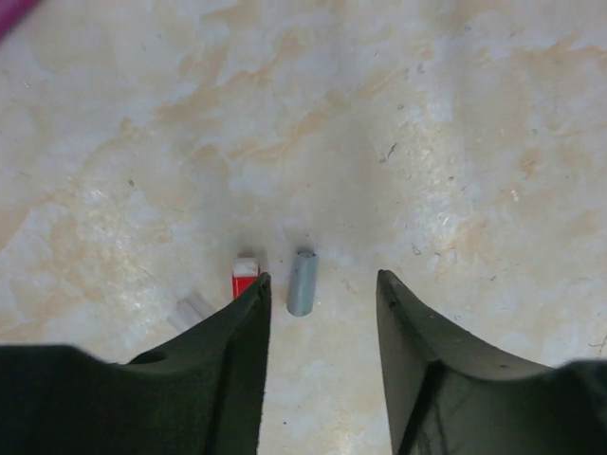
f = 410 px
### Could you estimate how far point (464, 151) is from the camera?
19.7 centimetres.

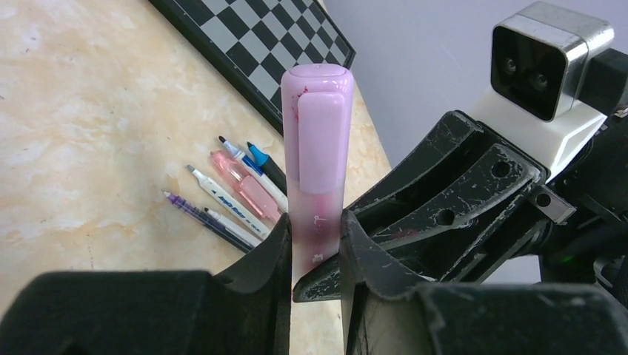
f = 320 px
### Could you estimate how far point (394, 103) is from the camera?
64.9 centimetres.

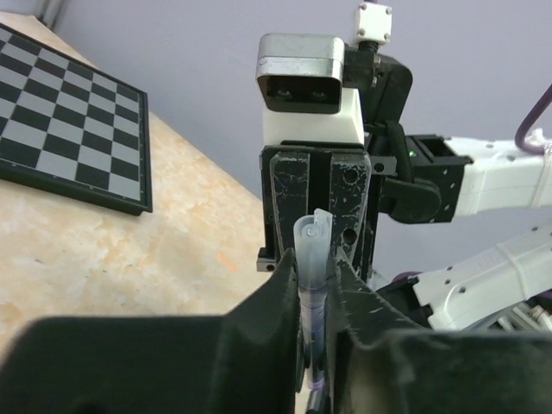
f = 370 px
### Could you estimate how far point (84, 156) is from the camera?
47.0 centimetres.

